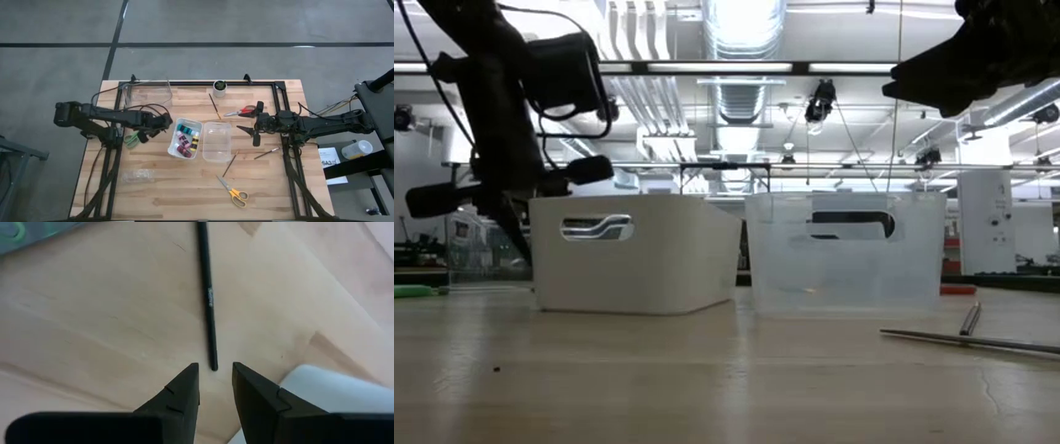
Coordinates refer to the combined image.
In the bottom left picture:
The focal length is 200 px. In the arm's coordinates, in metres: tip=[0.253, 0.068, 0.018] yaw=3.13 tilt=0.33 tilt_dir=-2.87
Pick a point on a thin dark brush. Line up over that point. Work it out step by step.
Thin dark brush: pixel (208, 290)
Where the gripper would land: (198, 350)
Offset right in the picture: about 0.008 m
Offset up in the picture: about 0.042 m
Picture right, in the arm's axes = (cos(yaw), sin(yaw)) = (cos(3.13), sin(3.13)) = (-1.000, 0.012)
Picture up, in the arm's axes = (-sin(yaw), cos(yaw)) = (-0.012, -1.000)
Move = offset right * picture right + offset up * picture up = 0.008 * (-1.000, 0.012) + 0.042 * (-0.012, -1.000) = (-0.009, -0.042) m
Goal = tip + move = (0.253, 0.068) + (-0.009, -0.042) = (0.244, 0.026) m
Length of the move = sqrt((-0.009)^2 + (-0.042)^2) = 0.043 m
Already lined up (within 0.02 m)? 0.043 >= 0.02, so no
